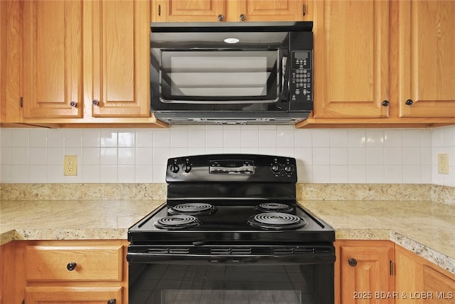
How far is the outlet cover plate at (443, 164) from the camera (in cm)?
176.9
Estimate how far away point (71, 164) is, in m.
1.881
